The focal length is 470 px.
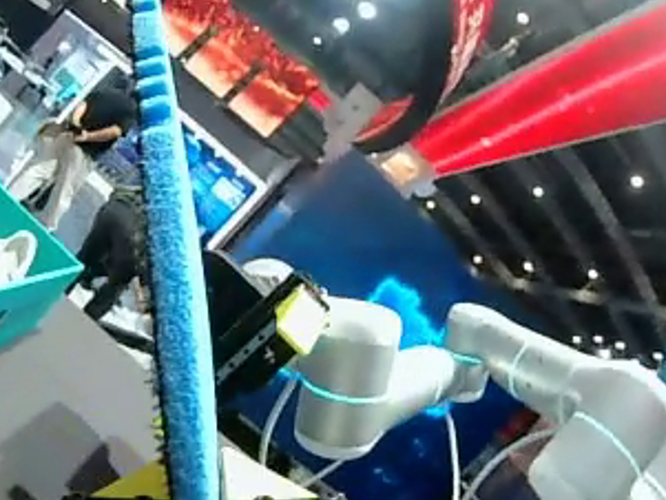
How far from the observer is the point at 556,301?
7.051 m

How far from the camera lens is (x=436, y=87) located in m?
5.576

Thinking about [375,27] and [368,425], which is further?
[375,27]

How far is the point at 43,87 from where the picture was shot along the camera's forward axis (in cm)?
539.6

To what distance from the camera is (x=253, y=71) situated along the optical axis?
662.2 cm

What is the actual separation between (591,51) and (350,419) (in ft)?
14.438

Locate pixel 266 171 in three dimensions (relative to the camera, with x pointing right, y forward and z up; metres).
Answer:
(-0.945, 6.735, 1.150)

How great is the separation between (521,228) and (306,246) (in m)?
5.444

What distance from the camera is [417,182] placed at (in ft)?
22.329

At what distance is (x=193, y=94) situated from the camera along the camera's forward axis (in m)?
6.379

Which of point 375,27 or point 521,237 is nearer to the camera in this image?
point 375,27

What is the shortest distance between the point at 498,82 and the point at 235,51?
3857mm

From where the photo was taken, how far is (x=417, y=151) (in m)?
6.537

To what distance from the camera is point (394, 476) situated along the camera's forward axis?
2890 millimetres

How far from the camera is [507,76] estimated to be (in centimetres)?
502.3

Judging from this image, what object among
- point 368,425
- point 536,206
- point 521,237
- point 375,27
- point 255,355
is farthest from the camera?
point 521,237

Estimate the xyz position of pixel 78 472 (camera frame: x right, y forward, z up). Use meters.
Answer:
(-0.292, 0.451, -0.267)

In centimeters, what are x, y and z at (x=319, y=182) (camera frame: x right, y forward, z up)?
(-6.4, 242.7, 35.0)

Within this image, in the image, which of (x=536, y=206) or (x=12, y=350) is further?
(x=536, y=206)

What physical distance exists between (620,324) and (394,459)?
540.9 cm

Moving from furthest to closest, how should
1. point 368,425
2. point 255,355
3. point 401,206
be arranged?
1. point 401,206
2. point 368,425
3. point 255,355

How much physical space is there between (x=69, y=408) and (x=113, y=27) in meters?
6.990

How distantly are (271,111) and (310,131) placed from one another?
66.8 centimetres
